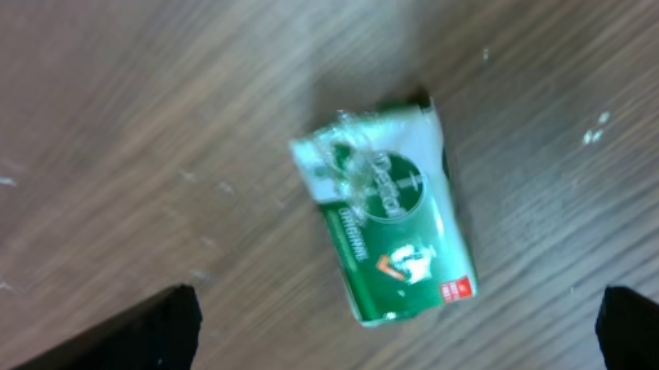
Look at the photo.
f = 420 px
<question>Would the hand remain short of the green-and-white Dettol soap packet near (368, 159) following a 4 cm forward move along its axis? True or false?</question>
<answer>True.</answer>
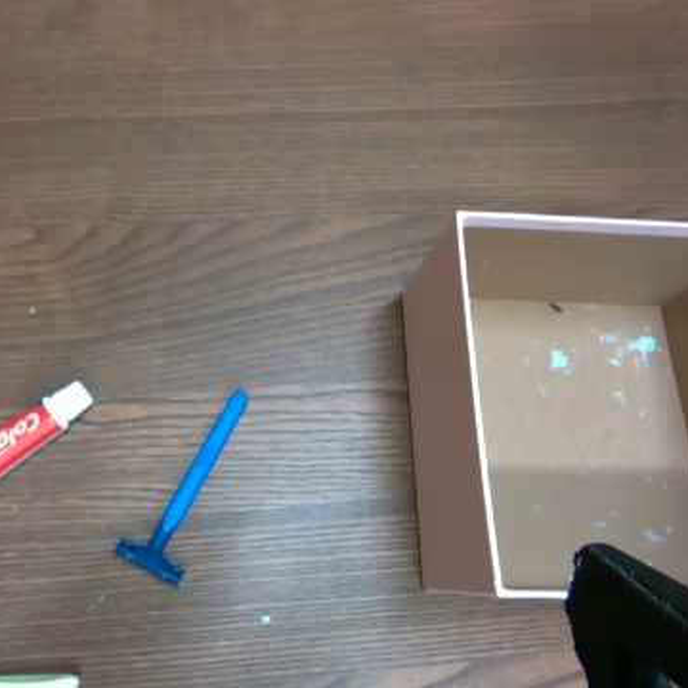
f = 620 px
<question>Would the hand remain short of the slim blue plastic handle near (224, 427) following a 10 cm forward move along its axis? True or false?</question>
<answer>True.</answer>
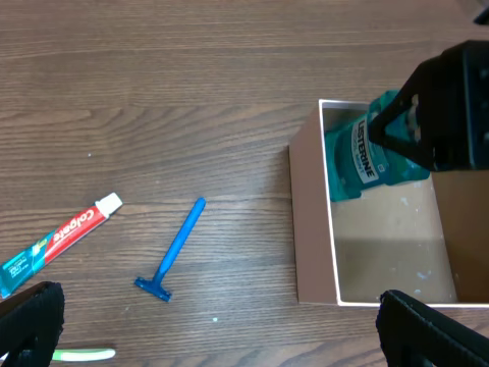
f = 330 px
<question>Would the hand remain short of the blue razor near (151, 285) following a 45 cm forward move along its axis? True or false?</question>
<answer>False.</answer>
